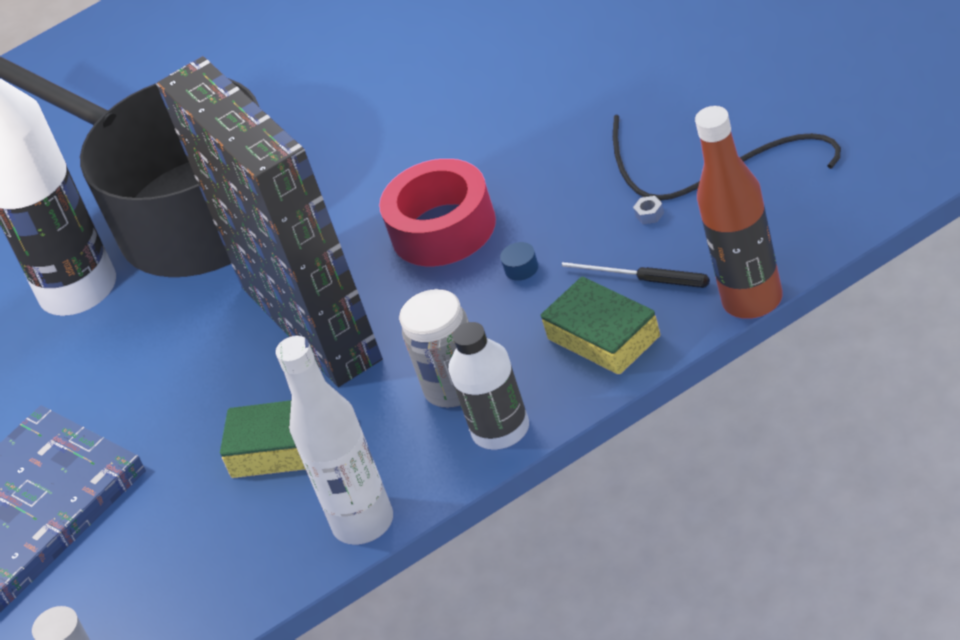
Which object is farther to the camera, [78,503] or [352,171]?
[352,171]

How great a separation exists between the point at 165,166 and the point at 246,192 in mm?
452

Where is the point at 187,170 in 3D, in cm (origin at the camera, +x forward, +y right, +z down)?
(277.6, -32.5, -16.6)

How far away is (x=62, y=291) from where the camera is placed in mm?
2629

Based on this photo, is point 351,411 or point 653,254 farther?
point 653,254

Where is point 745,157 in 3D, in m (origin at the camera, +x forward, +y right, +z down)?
(2.569, 0.273, -0.167)

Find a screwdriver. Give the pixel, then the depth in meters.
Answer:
(655,275), 2.464 meters

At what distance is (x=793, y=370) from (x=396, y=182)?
1195 millimetres

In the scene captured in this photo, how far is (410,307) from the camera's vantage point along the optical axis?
2.373 m

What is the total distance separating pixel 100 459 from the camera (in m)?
2.449

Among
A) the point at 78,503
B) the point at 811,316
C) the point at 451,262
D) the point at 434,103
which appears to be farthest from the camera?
the point at 811,316

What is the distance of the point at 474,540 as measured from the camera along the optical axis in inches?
140.03

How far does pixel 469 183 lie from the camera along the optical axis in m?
2.576

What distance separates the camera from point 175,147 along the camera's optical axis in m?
2.770

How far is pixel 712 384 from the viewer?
366.5 centimetres

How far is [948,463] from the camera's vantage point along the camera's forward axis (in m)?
3.451

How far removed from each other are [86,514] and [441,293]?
40.5 cm

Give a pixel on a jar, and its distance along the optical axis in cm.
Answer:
(433, 342), 235.5 cm

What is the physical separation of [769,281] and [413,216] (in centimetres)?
42.8
